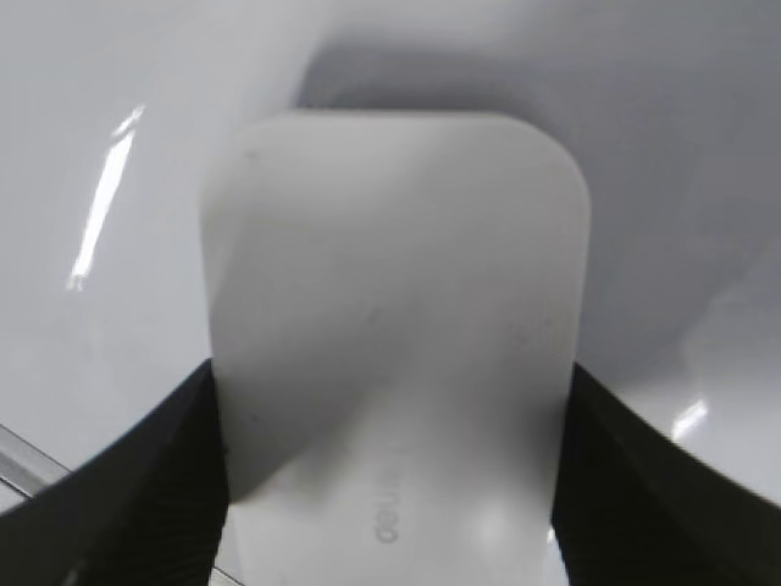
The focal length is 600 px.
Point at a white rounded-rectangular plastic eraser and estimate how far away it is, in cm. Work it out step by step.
Location: (394, 256)
Opposite edges: (214, 348), (574, 348)
Apparent span = 574 - 214 = 360 px
Real span ≈ 6.1 cm
Distance = focal length · real span / apparent span = 600 · 6.1 / 360 = 10.2 cm
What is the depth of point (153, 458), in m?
0.083
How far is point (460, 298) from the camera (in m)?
0.100
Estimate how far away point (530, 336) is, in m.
0.101
